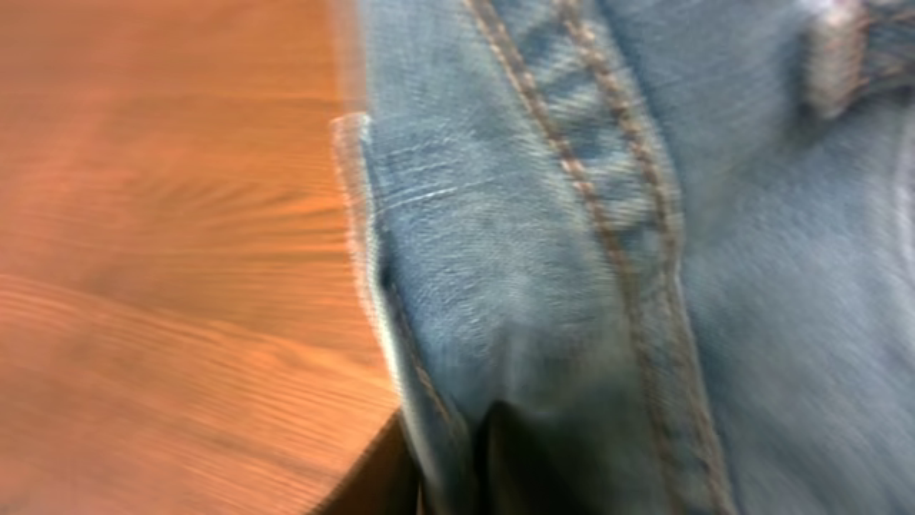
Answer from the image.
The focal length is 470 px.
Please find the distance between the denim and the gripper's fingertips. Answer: roughly 0.28 meters
